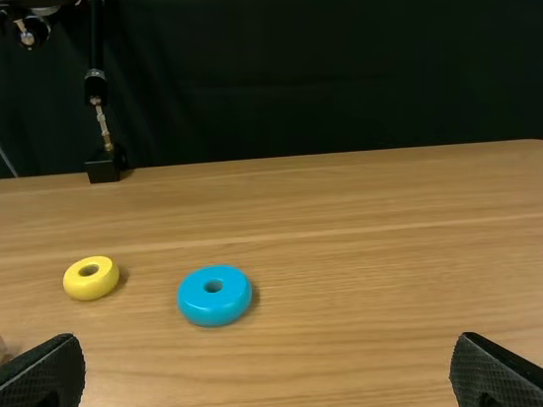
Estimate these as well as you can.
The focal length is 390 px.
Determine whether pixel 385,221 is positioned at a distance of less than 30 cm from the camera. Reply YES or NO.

NO.

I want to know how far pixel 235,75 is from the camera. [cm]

66.5 cm.

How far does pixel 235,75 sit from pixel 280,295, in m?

0.450 m.

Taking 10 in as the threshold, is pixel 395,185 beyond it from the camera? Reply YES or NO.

YES.

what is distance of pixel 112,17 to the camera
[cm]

61.7 cm.

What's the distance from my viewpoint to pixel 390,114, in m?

0.709 m.

